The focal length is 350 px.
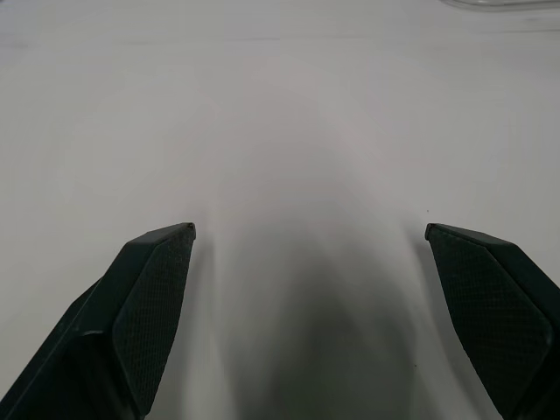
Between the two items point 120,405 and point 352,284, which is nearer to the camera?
point 120,405

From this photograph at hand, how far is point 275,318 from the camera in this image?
0.104m

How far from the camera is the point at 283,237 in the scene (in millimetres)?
122

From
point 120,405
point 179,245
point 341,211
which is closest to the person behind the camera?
point 120,405

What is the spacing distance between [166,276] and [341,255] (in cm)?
6.1

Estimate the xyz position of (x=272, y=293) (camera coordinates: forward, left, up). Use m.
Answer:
(0.109, 0.002, -0.026)

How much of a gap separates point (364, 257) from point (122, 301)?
8.1 cm

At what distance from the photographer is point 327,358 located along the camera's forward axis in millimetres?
98

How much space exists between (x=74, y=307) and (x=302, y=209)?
83mm

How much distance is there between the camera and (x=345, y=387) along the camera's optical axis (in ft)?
0.306

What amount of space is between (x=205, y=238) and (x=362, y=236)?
0.182 ft

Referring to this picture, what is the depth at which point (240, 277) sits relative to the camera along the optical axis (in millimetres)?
113

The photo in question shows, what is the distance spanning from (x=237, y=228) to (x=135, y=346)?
65 mm

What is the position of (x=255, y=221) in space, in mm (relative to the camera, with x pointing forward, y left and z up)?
(126, 9, -4)

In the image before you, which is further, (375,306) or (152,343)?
(375,306)

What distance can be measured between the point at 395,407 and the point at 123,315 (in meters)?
0.073

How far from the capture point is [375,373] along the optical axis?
0.095m

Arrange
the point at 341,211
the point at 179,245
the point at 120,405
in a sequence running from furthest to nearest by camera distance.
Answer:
the point at 341,211 → the point at 179,245 → the point at 120,405

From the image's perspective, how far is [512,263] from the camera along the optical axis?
0.069 metres

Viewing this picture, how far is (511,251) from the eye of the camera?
0.073 m

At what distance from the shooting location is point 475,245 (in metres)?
0.078

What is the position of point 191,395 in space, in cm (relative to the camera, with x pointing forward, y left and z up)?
(9.2, 2.4, -4.9)

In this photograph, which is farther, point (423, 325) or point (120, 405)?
point (423, 325)
